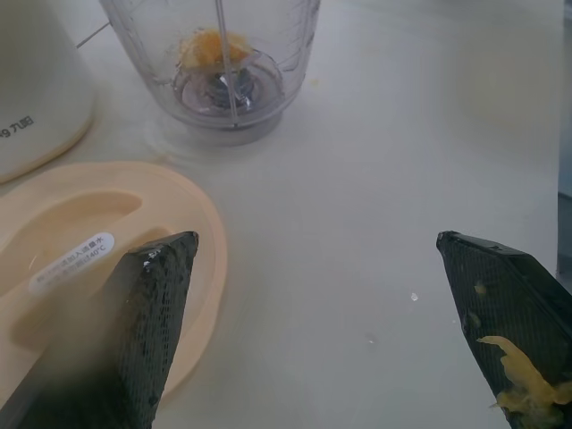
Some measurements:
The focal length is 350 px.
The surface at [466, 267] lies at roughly 8 centimeters from the camera.
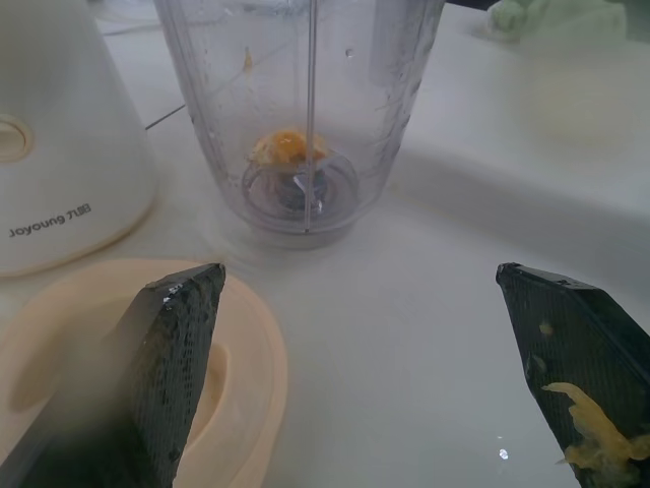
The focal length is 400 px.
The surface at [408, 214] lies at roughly 26 centimeters from the camera.
